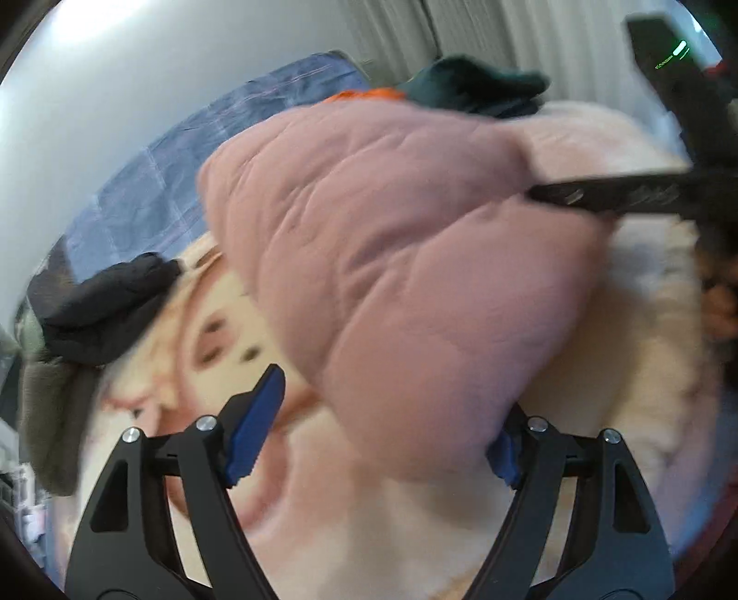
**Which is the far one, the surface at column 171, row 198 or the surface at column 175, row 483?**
The surface at column 171, row 198.

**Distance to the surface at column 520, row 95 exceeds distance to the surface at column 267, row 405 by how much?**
Around 10.1 inches.

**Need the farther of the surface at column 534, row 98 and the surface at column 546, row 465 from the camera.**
The surface at column 534, row 98.

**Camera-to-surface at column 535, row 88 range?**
Around 13.0 inches.

